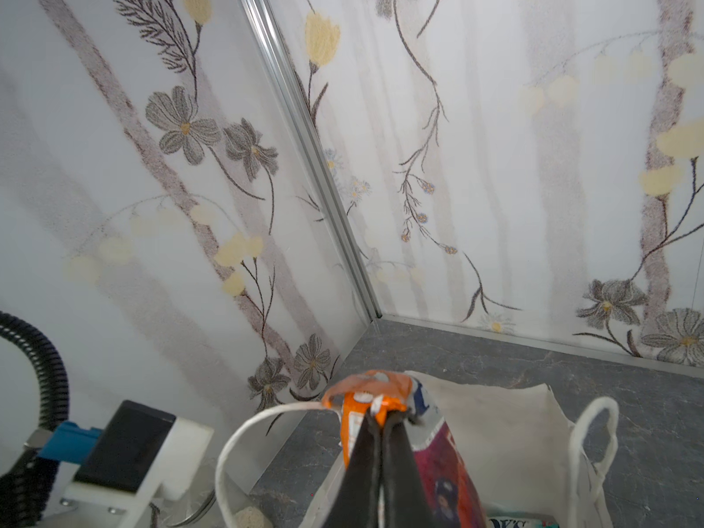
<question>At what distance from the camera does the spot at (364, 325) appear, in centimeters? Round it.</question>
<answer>80 centimetres</answer>
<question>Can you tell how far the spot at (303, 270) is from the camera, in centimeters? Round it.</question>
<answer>65 centimetres</answer>
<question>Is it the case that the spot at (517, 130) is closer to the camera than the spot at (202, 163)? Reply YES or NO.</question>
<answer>YES</answer>
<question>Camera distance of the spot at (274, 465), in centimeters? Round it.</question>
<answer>55 centimetres</answer>
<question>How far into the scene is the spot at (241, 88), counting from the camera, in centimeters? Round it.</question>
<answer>53 centimetres</answer>
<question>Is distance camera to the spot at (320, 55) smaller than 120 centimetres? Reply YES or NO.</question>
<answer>YES</answer>
